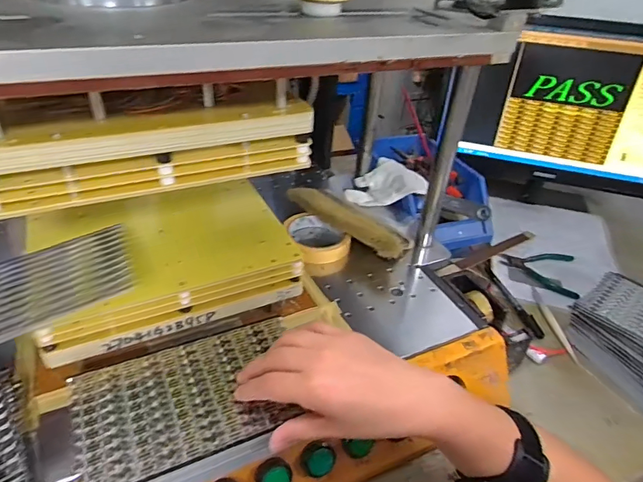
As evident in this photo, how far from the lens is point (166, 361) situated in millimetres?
397

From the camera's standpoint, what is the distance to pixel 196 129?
338mm

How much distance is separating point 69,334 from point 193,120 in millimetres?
211

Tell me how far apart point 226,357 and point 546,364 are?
0.411m

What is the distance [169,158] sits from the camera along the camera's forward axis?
0.341 metres

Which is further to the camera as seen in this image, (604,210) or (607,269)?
(604,210)

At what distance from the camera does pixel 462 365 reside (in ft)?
1.588

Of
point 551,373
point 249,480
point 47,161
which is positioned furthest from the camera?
point 551,373

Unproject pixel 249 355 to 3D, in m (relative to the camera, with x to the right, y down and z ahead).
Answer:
(-0.066, 0.105, 0.412)

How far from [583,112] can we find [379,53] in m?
0.591

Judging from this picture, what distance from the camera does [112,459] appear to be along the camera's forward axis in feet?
1.067

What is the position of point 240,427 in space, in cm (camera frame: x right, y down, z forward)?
(-6.4, 14.6, 35.1)

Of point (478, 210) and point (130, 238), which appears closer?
point (130, 238)

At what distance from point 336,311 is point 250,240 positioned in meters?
0.132

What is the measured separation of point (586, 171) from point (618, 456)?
1.624 ft

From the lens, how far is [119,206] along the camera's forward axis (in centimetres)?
50.2

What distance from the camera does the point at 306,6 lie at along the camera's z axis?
0.382 meters

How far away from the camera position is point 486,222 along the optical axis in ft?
2.374

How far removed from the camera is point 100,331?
0.394 m

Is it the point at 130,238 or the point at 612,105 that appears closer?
the point at 130,238

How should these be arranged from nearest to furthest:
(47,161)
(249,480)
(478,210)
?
1. (47,161)
2. (249,480)
3. (478,210)

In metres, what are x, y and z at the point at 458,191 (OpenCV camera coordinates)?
(0.236, -0.085, 0.775)

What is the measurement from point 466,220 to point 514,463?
1.443 ft
